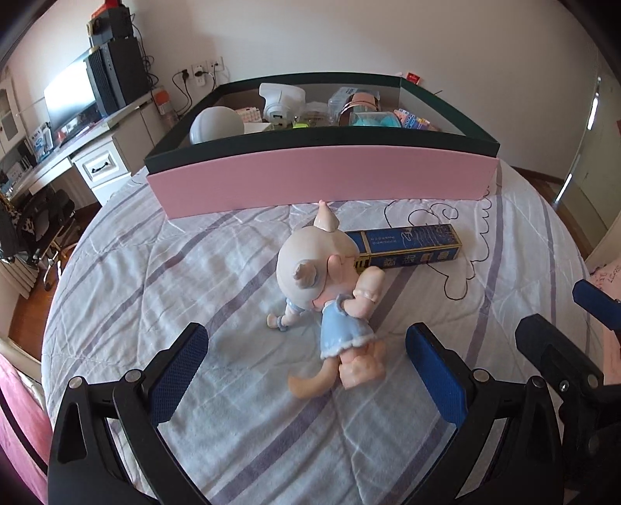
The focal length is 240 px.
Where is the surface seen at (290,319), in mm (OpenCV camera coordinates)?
(-7, 32, 115)

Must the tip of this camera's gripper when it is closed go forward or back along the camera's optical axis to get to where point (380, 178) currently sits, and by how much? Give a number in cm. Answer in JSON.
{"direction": "forward", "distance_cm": 2.9}

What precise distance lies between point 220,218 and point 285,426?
0.477 ft

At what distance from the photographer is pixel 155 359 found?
7.4cm

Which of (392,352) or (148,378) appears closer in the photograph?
(148,378)

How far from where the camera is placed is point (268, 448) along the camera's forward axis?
79 mm

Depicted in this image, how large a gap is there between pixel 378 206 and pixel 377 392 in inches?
4.98

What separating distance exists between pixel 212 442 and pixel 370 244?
13.4 cm

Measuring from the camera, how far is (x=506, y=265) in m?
0.127

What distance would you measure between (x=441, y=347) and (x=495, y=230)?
13.0cm

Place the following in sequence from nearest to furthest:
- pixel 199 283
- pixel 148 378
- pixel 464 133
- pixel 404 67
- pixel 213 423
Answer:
1. pixel 148 378
2. pixel 213 423
3. pixel 199 283
4. pixel 464 133
5. pixel 404 67

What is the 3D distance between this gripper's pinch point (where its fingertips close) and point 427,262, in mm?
84

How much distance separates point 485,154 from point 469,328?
134 mm

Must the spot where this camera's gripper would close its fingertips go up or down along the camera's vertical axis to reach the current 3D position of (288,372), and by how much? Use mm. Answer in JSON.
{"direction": "down", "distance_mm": 20}

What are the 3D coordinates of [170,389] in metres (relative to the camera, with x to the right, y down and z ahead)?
(-0.051, 0.051, 0.070)

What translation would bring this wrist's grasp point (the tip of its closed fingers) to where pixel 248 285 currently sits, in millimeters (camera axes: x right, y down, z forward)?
(-32, -18, 3)

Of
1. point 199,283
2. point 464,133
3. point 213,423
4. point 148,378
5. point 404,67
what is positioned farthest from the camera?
point 404,67

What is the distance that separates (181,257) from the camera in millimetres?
149

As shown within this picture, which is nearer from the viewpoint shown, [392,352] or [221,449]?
[221,449]

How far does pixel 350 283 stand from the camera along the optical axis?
9.5 cm

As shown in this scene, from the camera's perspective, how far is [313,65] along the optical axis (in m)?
0.950

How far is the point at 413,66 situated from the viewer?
3.037 feet

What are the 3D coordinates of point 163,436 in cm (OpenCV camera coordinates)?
(-7.1, 9.1, 7.8)

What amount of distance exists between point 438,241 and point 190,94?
1.388m

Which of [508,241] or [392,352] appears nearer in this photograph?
[392,352]

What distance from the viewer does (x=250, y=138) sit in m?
0.134

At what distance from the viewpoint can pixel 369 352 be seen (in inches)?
3.22
